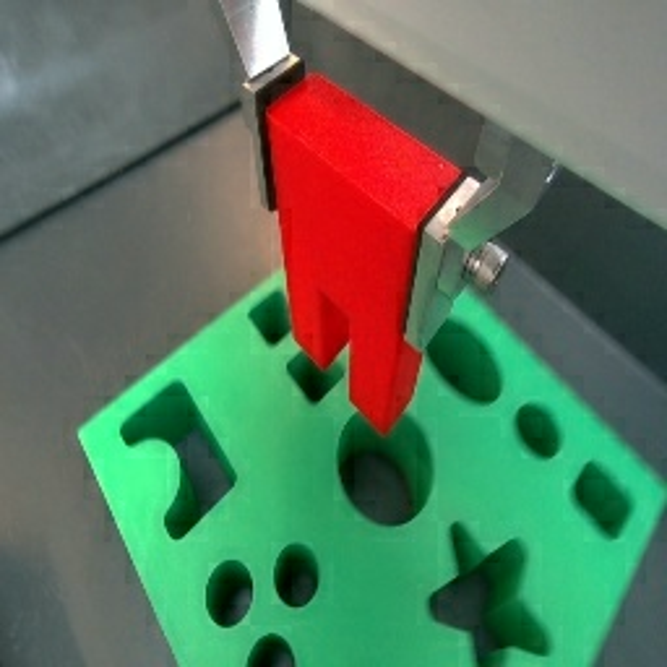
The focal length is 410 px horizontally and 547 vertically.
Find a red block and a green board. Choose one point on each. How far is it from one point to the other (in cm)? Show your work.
Red block: at (355, 191), depth ≈ 11.8 cm
Green board: at (261, 517), depth ≈ 20.3 cm
Difference across the image ≈ 10.8 cm
Depth difference = 20.3 - 11.8 = 8.5 cm
Straight-line distance = √(difference across the image² + depth difference²) = √(10.8² + 8.5²) = 13.7 cm
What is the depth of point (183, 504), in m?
0.217
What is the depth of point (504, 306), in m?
0.337
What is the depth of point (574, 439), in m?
0.231
